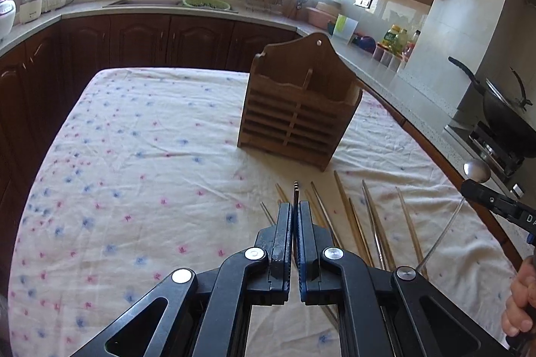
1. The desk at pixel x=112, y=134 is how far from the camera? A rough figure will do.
About 11 inches
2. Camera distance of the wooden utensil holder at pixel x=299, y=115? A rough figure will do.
About 12 inches
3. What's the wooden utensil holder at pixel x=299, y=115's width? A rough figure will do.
About 6 inches
